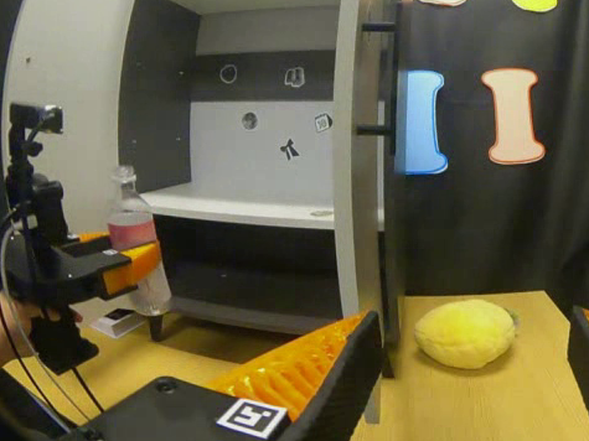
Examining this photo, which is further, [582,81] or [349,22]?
[582,81]

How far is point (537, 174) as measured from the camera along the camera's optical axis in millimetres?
896

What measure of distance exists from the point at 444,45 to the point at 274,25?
1.522 ft

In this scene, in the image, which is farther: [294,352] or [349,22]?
[349,22]

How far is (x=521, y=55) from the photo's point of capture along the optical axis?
850 millimetres

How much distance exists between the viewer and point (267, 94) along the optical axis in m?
0.908

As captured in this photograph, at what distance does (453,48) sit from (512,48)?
17.5 cm

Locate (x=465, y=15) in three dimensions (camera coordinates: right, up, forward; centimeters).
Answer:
(43.1, 64.4, 87.3)

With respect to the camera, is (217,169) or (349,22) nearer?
(349,22)

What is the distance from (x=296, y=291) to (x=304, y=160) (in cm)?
34.8

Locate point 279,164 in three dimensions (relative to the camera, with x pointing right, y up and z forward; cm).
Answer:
(-3.7, 14.8, 94.4)

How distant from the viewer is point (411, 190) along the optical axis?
0.989m

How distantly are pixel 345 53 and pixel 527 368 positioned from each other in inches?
27.13

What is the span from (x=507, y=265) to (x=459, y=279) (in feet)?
0.471

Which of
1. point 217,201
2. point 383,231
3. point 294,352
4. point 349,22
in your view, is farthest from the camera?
point 217,201

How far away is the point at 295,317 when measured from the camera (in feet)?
2.249

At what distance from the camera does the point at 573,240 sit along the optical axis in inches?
35.27

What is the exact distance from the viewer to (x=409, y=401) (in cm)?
60.5

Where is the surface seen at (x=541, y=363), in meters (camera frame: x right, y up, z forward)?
(0.424, -0.340, 0.609)

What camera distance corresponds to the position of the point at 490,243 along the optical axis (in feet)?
3.190

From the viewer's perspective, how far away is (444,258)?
101.6 cm

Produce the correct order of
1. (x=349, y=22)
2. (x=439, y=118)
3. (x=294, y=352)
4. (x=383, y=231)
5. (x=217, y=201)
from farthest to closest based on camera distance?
(x=439, y=118) → (x=217, y=201) → (x=383, y=231) → (x=349, y=22) → (x=294, y=352)

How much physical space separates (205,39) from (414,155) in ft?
2.114
